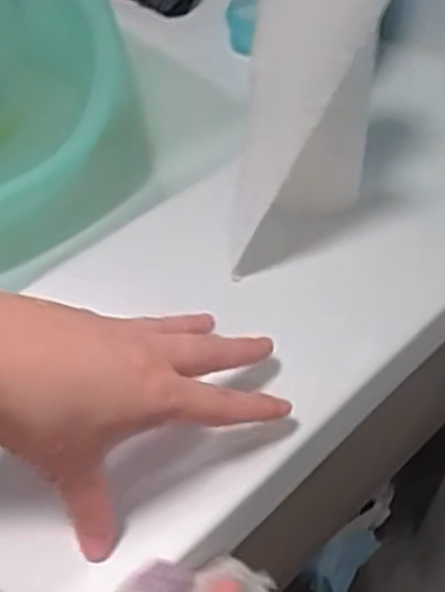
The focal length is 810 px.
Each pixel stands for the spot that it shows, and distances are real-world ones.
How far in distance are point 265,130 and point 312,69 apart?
49mm

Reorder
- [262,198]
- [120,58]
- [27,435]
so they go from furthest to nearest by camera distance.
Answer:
[120,58], [262,198], [27,435]

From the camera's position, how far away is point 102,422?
33.2cm

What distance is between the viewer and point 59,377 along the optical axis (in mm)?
318

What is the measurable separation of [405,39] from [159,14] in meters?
0.202

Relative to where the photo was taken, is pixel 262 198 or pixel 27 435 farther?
pixel 262 198

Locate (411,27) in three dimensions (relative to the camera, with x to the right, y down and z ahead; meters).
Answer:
(0.145, -0.201, 0.657)

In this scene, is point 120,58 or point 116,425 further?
point 120,58

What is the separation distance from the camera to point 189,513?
392 millimetres

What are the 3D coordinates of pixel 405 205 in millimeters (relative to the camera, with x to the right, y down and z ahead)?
(121, -58, 551)

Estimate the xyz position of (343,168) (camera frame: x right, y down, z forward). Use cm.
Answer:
(7.6, -7.8, 52.9)

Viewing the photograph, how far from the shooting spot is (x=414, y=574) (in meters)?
1.000

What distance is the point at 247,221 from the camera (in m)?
0.485

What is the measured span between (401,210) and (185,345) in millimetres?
223

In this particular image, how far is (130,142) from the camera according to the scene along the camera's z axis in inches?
29.94

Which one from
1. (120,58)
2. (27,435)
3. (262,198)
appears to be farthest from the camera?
(120,58)

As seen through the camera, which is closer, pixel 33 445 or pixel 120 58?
pixel 33 445

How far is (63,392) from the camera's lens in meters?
0.319

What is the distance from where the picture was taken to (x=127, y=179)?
2.523 feet

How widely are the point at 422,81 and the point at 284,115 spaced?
22.6 cm

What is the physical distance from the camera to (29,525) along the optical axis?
0.382 m

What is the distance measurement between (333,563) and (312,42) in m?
0.549
